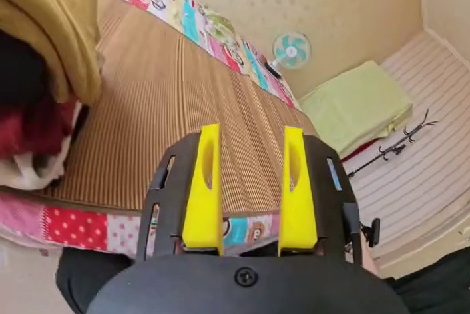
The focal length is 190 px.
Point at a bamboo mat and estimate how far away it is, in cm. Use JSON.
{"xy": [198, 97], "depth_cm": 62.6}
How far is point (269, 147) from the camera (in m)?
0.81
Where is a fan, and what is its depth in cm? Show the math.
Pixel: (291, 50)
Opposite edges: (273, 52), (310, 49)
Span in pixels = √((310 − 273)² + (52 − 49)²) = 37 px
Real span ≈ 34.5 cm
Depth = focal length × real span ÷ span in pixels = 190 × 34.5 ÷ 37 = 177.2 cm
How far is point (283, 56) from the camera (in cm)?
169.8
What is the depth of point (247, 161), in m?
0.63
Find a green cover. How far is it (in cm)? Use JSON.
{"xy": [355, 103], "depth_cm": 222.0}
